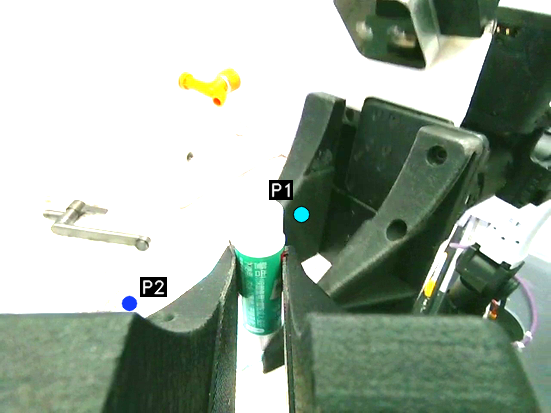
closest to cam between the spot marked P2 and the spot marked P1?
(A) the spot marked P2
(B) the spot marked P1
B
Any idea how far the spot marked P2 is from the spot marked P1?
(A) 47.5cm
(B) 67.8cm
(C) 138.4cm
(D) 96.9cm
A
